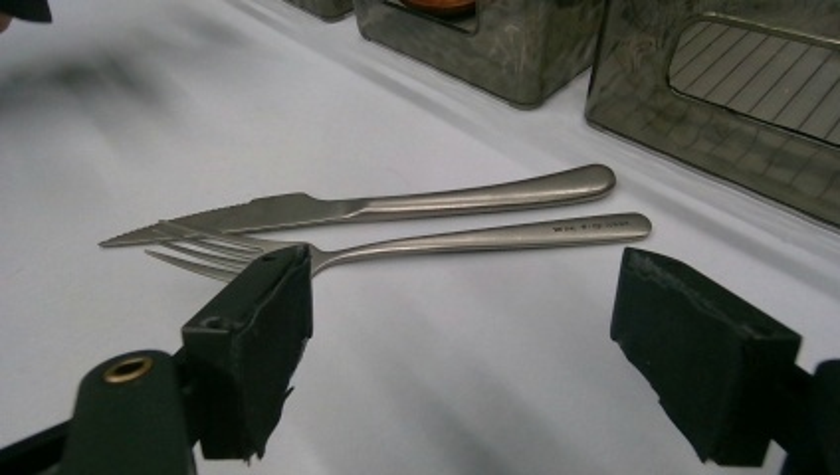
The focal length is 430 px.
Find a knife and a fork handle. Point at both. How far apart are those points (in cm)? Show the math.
Knife: pixel (282, 212), depth ≈ 19.3 cm
Fork handle: pixel (611, 228), depth ≈ 16.7 cm
Offset in the image plane ≈ 13.6 cm
Depth offset = 19.3 - 16.7 = 2.6 cm
Total distance = √(offset in the image plane² + depth offset²) = √(13.6² + 2.6²) = 13.8 cm
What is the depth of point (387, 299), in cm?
16.1
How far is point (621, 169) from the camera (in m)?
0.190
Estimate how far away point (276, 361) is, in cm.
6.5
